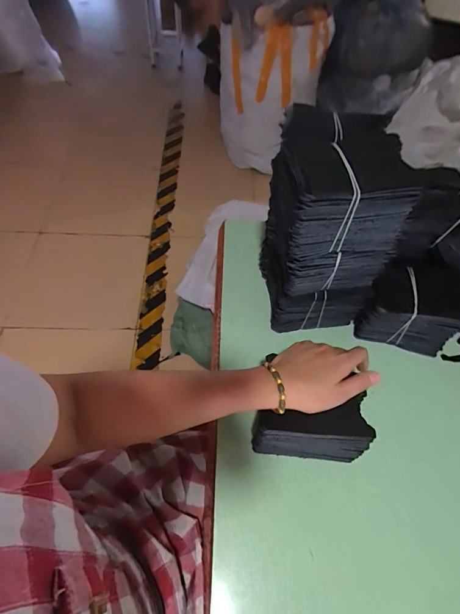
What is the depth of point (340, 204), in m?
0.400
